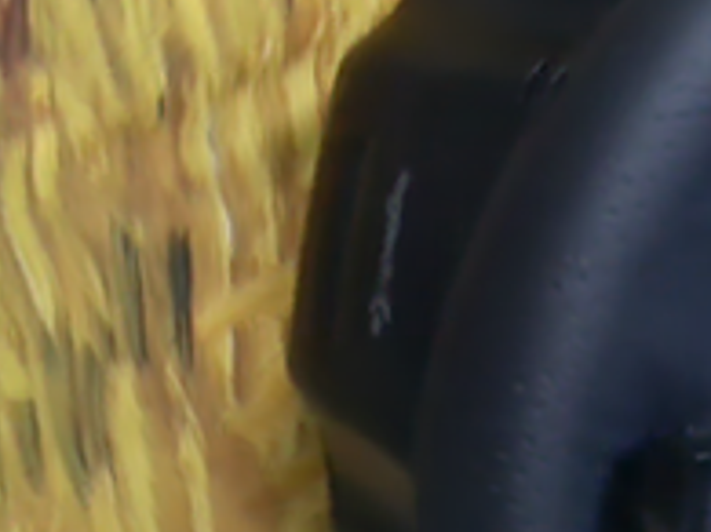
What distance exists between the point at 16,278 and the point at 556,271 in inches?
14.76

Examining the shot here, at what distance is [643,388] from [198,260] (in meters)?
0.324

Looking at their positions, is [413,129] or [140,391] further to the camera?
[140,391]

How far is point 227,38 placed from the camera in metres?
0.579

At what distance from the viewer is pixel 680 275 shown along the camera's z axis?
28.0cm

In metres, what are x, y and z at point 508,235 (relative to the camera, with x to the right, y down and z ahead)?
(0.026, -0.005, 0.278)

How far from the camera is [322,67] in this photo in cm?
56.6

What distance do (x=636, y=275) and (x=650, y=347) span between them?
16 millimetres

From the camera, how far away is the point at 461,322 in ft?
0.927

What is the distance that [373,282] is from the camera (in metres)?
0.470

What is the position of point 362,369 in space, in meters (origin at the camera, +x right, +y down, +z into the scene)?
(0.002, 0.030, 0.473)

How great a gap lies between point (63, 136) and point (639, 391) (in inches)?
14.23

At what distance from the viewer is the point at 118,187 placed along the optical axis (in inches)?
23.43

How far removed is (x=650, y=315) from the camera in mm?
278

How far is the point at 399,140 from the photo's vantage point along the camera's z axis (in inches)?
18.38

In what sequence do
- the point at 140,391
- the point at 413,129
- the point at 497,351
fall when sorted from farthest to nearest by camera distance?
the point at 140,391, the point at 413,129, the point at 497,351

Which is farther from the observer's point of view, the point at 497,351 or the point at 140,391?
the point at 140,391

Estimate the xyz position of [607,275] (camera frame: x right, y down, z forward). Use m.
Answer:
(0.042, 0.002, 0.271)

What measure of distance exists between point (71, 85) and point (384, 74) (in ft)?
0.531

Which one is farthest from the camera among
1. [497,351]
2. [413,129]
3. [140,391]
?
[140,391]

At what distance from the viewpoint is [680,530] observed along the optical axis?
12.54 inches

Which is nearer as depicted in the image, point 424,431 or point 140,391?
point 424,431

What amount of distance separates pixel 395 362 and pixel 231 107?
0.155m
